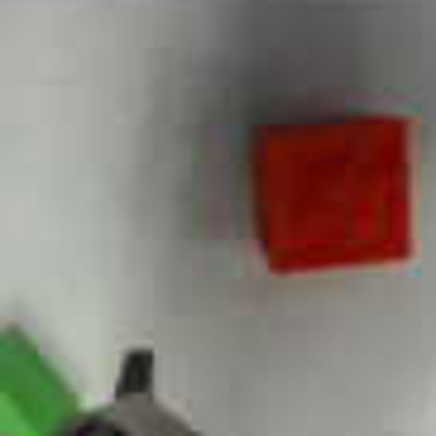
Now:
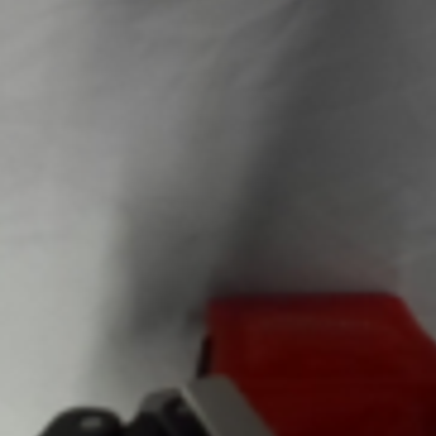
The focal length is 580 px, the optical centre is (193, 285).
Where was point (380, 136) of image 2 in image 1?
[346, 7]
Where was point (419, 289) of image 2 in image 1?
[378, 105]
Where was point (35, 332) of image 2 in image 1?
[140, 152]
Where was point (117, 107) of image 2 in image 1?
[188, 0]
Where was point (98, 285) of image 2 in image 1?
[179, 116]
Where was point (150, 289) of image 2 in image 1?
[212, 117]
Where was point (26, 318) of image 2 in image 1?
[134, 142]
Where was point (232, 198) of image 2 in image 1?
[259, 53]
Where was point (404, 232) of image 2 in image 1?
[365, 67]
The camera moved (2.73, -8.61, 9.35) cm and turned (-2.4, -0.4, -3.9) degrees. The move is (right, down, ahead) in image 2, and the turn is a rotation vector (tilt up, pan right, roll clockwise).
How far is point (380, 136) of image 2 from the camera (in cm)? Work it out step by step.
Same point in image 1: (346, 7)
Lens distortion: small
Without the rotation = (346, 7) rotated by (2.4, 0.4, 3.9) degrees = (373, -13)
Disparity in y = -13 − 136 = -149 px
Pixels from centre = -13 − 285 = -298 px
Depth = (focal length × move down − pixels from centre × move ahead) ÷ disparity = (580 × (-8.61) − (-298) × 9.35) ÷ (-149) = (-4993.8 − (-2786.3)) ÷ (-149) = -2207.5 ÷ (-149) = 14.8 cm
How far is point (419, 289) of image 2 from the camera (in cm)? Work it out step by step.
Same point in image 1: (378, 105)
Lens distortion: small
Without the rotation = (378, 105) rotated by (2.4, 0.4, 3.9) degrees = (398, 91)
Disparity in y = 91 − 289 = -198 px
Pixels from centre = 91 − 285 = -194 px
Depth = (focal length × move down − pixels from centre × move ahead) ÷ disparity = (580 × (-8.61) − (-194) × 9.35) ÷ (-198) = (-4993.8 − (-1813.9)) ÷ (-198) = -3179.9 ÷ (-198) = 16.1 cm
